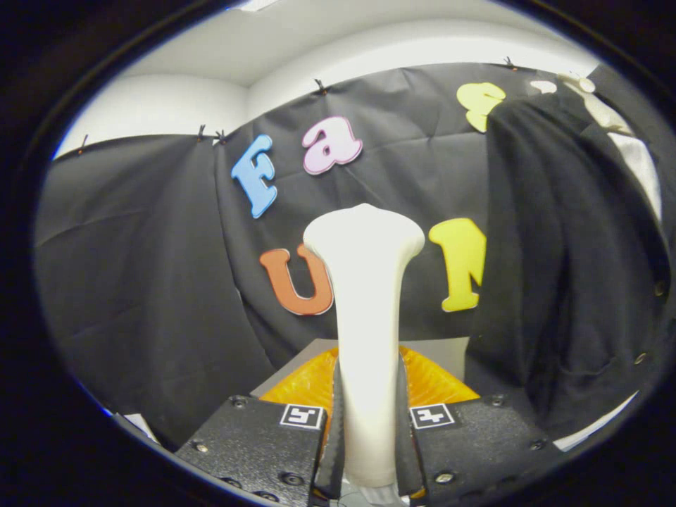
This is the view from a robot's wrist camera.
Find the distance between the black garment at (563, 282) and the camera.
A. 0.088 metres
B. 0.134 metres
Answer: B.
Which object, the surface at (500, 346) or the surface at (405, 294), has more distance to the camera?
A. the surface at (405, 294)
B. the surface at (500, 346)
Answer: A.
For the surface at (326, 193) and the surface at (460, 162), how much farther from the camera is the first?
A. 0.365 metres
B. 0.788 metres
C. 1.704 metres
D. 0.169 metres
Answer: D.
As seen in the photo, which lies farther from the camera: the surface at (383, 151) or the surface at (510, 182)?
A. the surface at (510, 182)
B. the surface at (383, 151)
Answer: B.
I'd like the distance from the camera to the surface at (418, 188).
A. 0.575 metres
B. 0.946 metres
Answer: A.
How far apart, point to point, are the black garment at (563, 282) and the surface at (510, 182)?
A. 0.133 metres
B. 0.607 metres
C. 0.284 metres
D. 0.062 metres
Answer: A.
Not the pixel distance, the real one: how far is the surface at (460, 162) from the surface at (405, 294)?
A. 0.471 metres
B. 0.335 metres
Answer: A.
